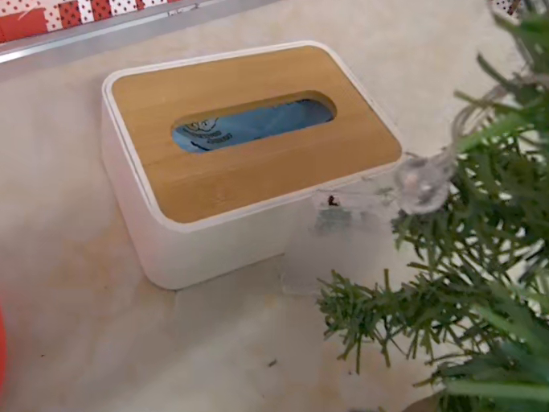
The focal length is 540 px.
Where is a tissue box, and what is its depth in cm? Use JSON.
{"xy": [209, 197], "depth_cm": 30.1}
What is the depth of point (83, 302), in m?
0.310
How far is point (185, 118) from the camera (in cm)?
33.9
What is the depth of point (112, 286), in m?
0.320
